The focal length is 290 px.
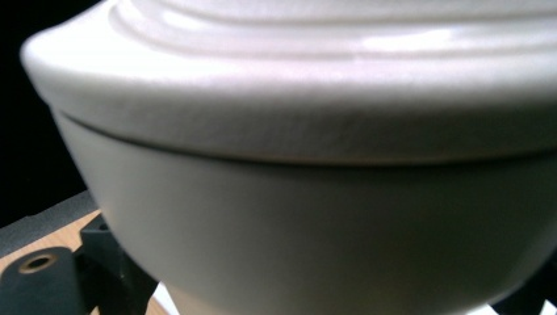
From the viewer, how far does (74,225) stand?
1.647ft

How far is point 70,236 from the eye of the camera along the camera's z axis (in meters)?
0.479
